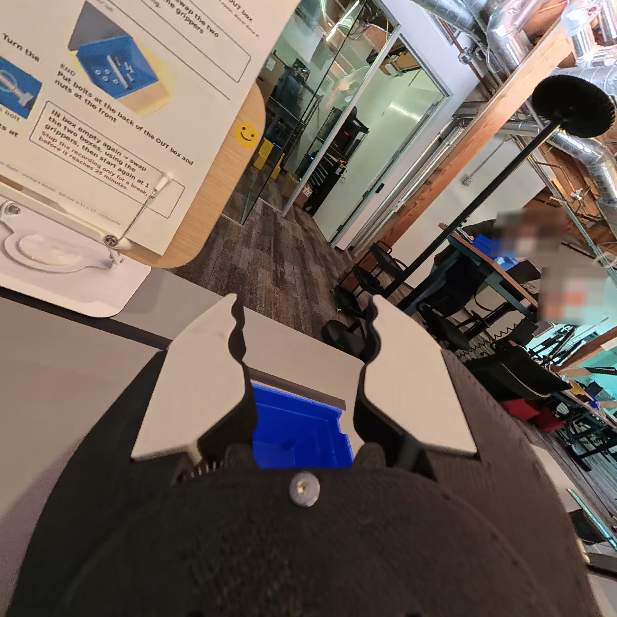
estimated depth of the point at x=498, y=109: 221 cm
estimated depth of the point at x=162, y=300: 44 cm
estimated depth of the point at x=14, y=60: 22 cm
